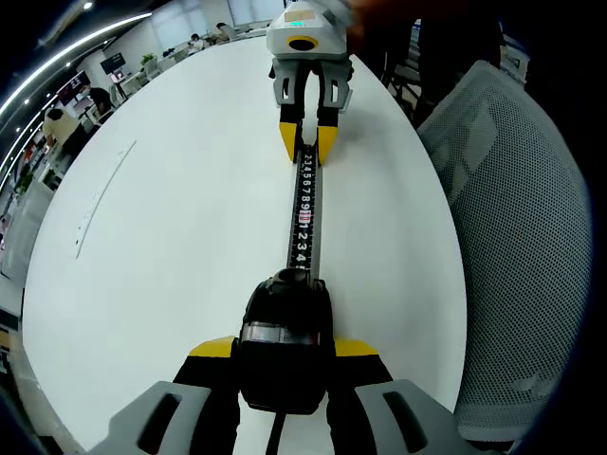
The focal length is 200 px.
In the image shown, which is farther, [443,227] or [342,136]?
[342,136]

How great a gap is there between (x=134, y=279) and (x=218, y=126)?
278 mm

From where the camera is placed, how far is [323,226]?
191 mm

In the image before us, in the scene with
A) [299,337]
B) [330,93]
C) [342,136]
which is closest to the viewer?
[299,337]

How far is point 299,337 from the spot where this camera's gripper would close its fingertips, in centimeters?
3.7

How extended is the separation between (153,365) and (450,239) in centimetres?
34.9

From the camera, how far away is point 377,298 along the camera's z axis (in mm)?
157

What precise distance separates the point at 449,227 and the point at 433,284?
71 mm

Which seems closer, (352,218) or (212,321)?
(212,321)

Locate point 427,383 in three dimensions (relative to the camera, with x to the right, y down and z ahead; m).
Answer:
(0.119, 0.128, 0.117)

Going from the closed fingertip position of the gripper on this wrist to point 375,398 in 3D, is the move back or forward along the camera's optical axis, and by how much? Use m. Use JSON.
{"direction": "back", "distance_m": 0.066}

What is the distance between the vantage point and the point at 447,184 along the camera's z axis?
20.3 cm

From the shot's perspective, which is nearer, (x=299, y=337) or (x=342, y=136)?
(x=299, y=337)

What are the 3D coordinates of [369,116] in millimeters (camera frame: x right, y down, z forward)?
(120, -200, 262)

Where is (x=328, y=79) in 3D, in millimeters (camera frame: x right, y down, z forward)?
(37, -174, 163)

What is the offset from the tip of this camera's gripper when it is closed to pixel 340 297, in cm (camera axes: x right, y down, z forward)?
(3.5, -1.1, 4.7)

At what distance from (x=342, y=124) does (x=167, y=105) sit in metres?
0.560

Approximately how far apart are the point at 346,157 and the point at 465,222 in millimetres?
165

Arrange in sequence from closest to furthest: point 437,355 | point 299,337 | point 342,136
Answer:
point 299,337
point 437,355
point 342,136

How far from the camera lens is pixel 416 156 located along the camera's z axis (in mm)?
217

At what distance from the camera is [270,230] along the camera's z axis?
0.195 metres

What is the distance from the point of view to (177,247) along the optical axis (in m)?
0.201

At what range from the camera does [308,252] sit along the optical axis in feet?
0.584

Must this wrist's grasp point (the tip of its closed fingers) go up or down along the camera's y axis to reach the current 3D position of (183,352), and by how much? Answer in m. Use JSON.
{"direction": "down", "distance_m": 0.050}

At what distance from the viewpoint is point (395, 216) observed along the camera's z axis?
0.611 ft

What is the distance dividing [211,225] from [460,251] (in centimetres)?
27.8

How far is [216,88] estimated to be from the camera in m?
0.402
